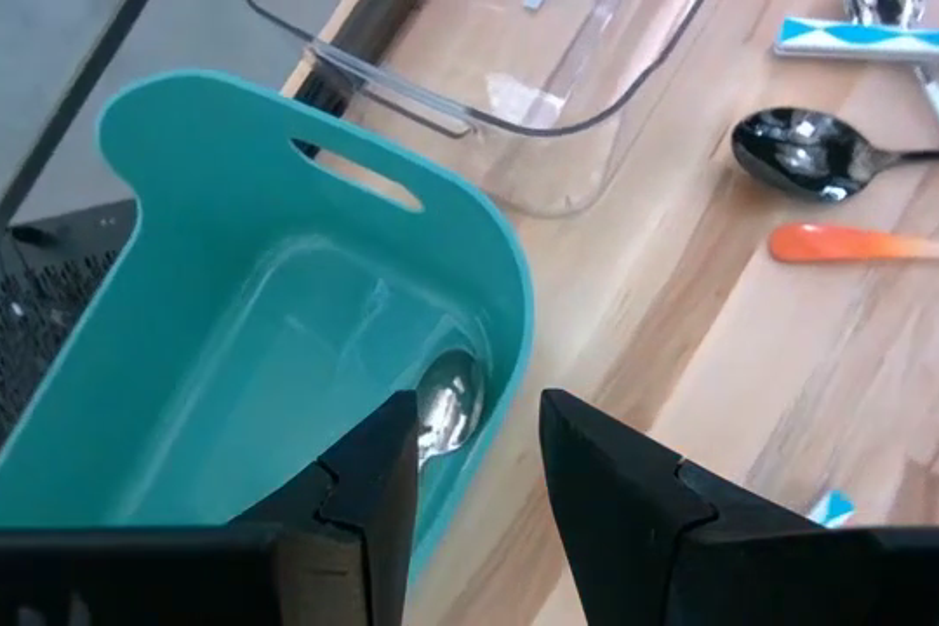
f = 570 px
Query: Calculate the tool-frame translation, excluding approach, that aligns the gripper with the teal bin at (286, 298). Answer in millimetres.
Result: Aligning the claw with the teal bin at (286, 298) in the gripper frame takes 87 mm left and 38 mm down.
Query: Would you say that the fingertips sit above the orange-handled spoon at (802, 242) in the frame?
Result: No.
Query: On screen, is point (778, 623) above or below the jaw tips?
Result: Point (778, 623) appears below the jaw tips in the picture.
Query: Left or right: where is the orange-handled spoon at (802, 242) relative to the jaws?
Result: The orange-handled spoon at (802, 242)? right.
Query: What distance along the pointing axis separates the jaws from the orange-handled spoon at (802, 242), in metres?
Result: 0.153 m from the fingertips.
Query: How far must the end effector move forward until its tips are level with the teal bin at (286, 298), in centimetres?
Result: Close to 19.3 cm.
